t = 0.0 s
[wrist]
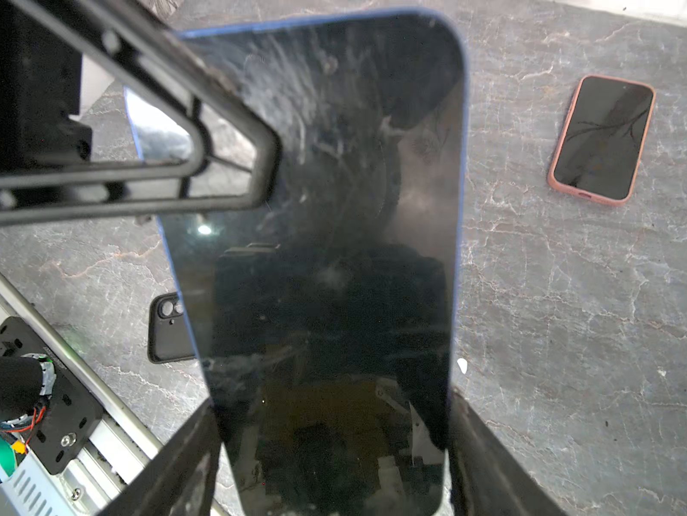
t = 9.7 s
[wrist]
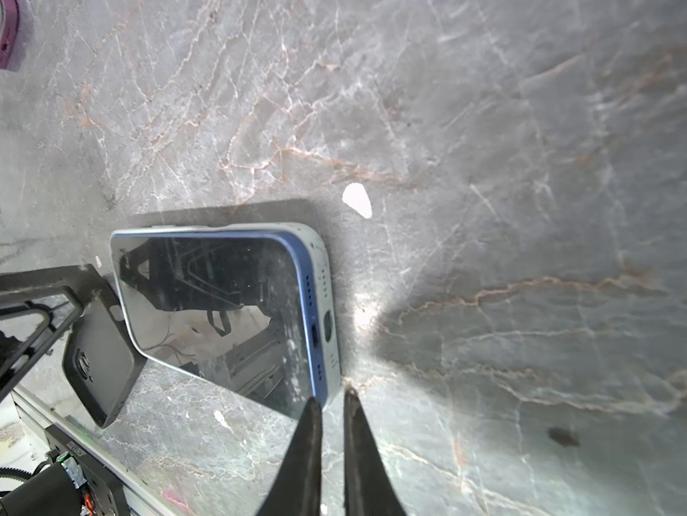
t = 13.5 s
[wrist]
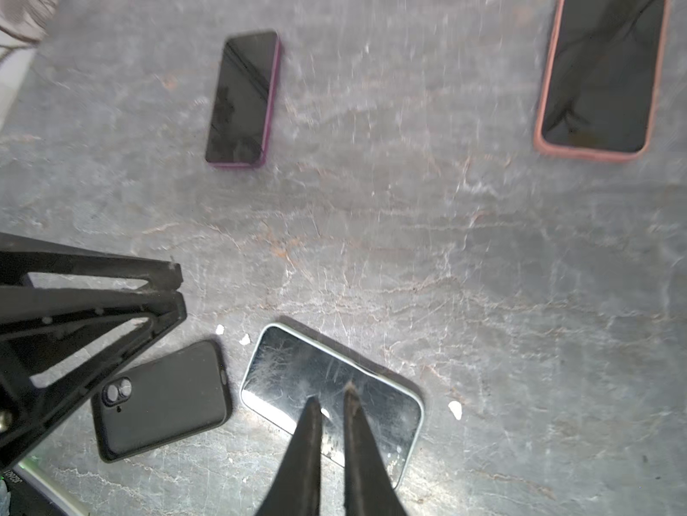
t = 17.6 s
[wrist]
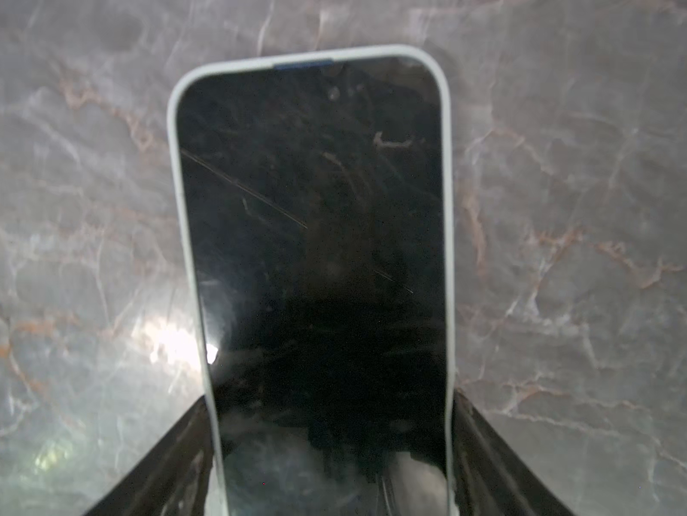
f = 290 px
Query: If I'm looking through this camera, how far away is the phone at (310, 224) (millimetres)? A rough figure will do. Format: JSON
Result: {"value_mm": 86}
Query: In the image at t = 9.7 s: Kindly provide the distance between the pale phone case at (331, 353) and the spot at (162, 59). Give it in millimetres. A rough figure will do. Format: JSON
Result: {"value_mm": 146}
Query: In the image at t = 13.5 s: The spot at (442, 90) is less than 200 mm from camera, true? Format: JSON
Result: {"value": false}
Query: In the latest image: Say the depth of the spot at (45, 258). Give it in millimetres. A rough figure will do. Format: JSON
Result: {"value_mm": 90}
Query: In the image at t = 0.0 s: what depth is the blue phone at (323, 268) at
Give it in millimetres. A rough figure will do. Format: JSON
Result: {"value_mm": 70}
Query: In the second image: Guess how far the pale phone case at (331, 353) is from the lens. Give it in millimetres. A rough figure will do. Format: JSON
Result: {"value_mm": 116}
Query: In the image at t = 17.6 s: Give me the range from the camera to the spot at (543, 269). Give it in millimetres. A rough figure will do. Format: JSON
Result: {"value_mm": 95}
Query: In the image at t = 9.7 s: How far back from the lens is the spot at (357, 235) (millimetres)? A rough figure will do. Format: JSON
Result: {"value_mm": 104}
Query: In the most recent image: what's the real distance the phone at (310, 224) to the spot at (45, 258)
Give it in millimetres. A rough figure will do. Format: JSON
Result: {"value_mm": 87}
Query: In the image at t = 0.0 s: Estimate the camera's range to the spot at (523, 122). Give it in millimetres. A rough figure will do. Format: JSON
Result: {"value_mm": 359}
